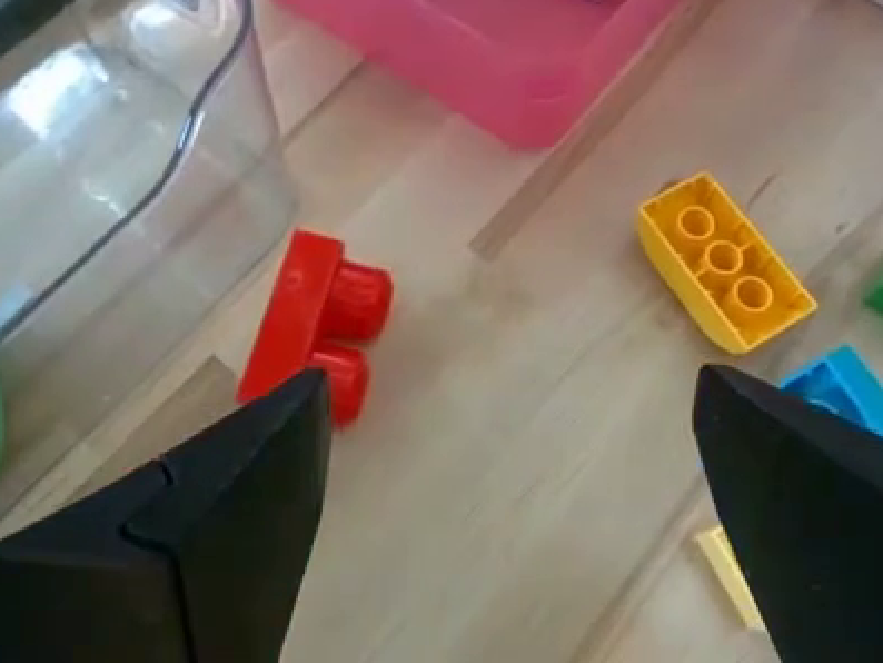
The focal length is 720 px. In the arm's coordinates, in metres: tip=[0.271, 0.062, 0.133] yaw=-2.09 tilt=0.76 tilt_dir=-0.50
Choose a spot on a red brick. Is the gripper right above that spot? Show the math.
Red brick: at (319, 314)
Going straight down, the gripper lands at: (496, 500)
Error right in the image ~ -0.059 m
Error up in the image ~ 0.059 m
Image right, in the arm's axes = (cos(yaw), sin(yaw)) = (cos(-2.09), sin(-2.09)) = (-0.496, -0.868)
Image up, in the arm's axes = (-sin(yaw), cos(yaw)) = (0.868, -0.496)
Move = error right * image right + error up * image up = -0.059 * (-0.496, -0.868) + 0.059 * (0.868, -0.496) = (0.080, 0.022) m
Goal = tip + move = (0.271, 0.062) + (0.080, 0.022) = (0.351, 0.084) m
Distance to move = sqrt(0.080**2 + 0.022**2) = 0.083 m
Lined up (within 0.02 m)? 0.083 >= 0.02, so no
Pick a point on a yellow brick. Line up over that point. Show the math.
Yellow brick: at (726, 263)
Going straight down, the gripper lands at: (496, 500)
Error right in the image ~ 0.085 m
Error up in the image ~ 0.081 m
Image right, in the arm's axes = (cos(yaw), sin(yaw)) = (cos(-2.09), sin(-2.09)) = (-0.496, -0.868)
Image up, in the arm's axes = (-sin(yaw), cos(yaw)) = (0.868, -0.496)
Move = error right * image right + error up * image up = 0.085 * (-0.496, -0.868) + 0.081 * (0.868, -0.496) = (0.028, -0.114) m
Goal = tip + move = (0.271, 0.062) + (0.028, -0.114) = (0.299, -0.052) m
Distance to move = sqrt(0.028**2 + (-0.114)**2) = 0.117 m
Lined up before moving (within 0.02 m)? 0.117 >= 0.02, so no
